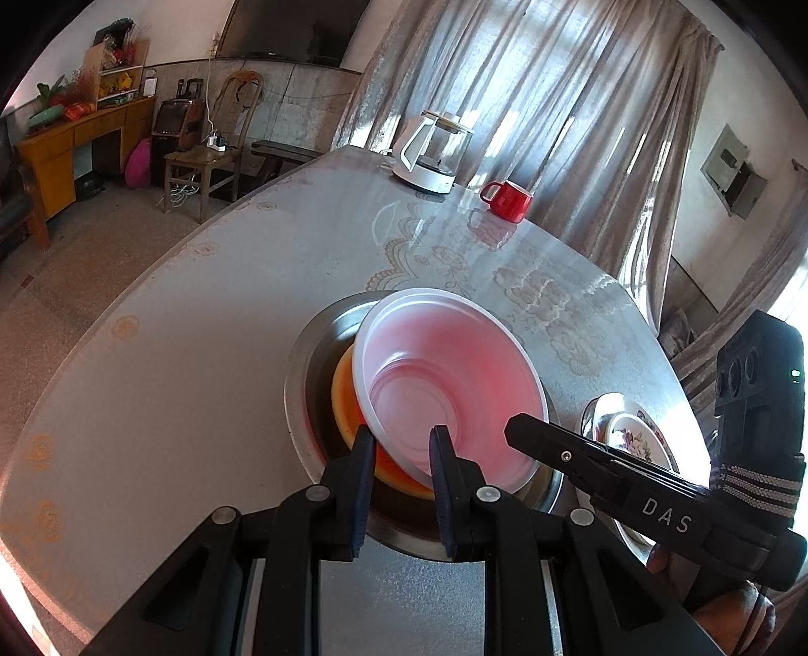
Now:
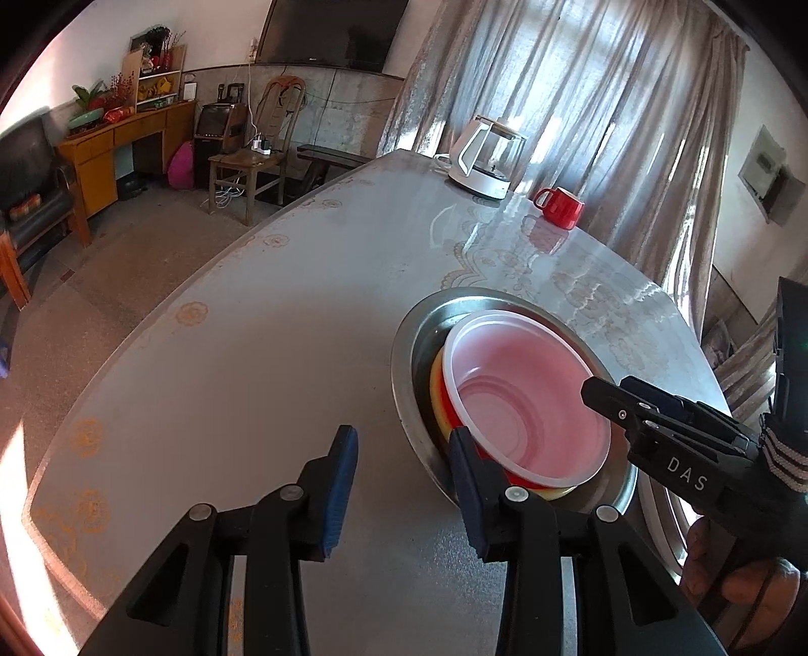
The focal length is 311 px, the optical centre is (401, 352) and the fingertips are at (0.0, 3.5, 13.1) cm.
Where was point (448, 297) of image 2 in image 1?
[366, 299]
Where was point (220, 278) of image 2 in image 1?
[152, 290]
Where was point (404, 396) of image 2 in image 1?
[295, 406]
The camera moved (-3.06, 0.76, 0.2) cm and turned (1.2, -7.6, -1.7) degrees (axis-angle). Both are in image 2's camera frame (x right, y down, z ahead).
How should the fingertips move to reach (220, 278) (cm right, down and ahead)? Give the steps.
Match in image 1: (152, 290)
Lens distortion: too large to triangulate
Depth by eye: about 22.1 cm
Right of the camera: about -15.0 cm
Down from the camera: about -6.2 cm
Offset = (right, down, depth) - fingertips = (-15.0, -6.2, 22.1) - (0.0, 3.5, 13.1) = (-15.0, -9.7, 9.0) cm
Would closing now pinch that exact spot? no
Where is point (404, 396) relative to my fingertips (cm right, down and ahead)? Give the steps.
Match in image 1: (295, 406)
Lens distortion: small
Without the rotation = (295, 406) rotated by (-1.2, 7.6, 1.7) degrees = (337, 408)
Disparity in x = 337 - 404 = -67 px
Pixels from centre = 337 - 401 = -64 px
Depth = (focal length * move right - pixels from centre * move ahead) / disparity = (311 * (-3.06) - (-64) * 0.2) / (-67) = (-951.66 - (-12.8)) / (-67) = -938.86 / (-67) = 14.0 cm
Right of the camera = (x - centre x) * depth / focal length = (404 - 401) * 14.0 / 311 = 0.1 cm
Down from the camera = (y - centre y) * depth / focal length = (396 - 352) * 14.0 / 311 = 2.0 cm
Offset = (right, down, depth) - fingertips = (0.1, 2.0, 14.0) - (0.0, 3.5, 13.1) = (0.1, -1.5, 0.9) cm
Would closing now pinch that exact spot? maybe
